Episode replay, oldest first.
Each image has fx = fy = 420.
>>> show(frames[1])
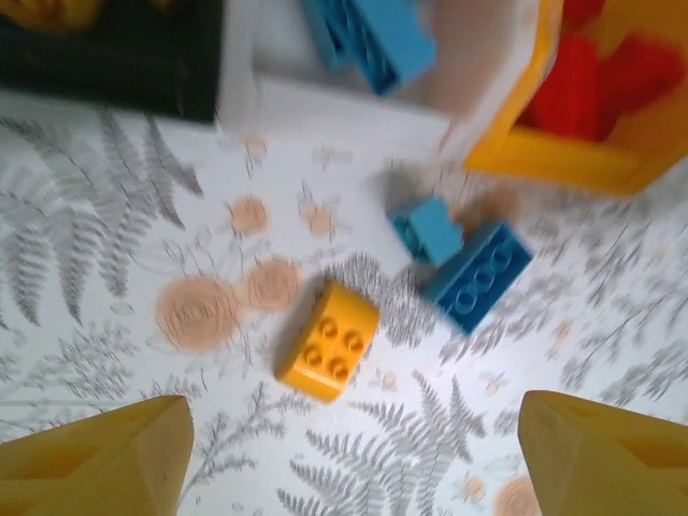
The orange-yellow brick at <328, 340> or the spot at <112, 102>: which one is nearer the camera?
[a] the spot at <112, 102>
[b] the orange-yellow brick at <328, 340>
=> a
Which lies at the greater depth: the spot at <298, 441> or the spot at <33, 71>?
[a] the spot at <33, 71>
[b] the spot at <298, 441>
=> b
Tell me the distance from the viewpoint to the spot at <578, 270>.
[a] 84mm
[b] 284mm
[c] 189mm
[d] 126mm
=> b
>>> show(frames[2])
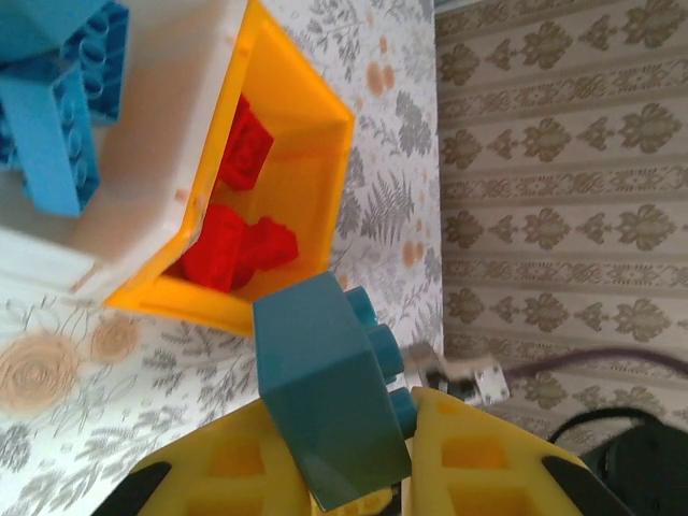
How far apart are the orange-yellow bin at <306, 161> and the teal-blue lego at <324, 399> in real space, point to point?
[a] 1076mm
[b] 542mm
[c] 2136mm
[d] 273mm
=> d
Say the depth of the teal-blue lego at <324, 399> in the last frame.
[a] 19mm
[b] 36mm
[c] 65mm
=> c
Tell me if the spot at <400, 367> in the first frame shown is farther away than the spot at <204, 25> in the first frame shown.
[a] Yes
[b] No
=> a
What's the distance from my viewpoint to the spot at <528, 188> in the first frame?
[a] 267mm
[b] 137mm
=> a
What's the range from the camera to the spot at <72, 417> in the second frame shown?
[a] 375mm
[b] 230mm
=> b
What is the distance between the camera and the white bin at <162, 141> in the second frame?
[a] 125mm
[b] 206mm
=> b
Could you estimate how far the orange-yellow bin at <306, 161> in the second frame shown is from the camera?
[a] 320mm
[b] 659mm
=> a
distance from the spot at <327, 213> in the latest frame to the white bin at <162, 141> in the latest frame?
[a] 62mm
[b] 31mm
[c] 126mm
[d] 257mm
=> c
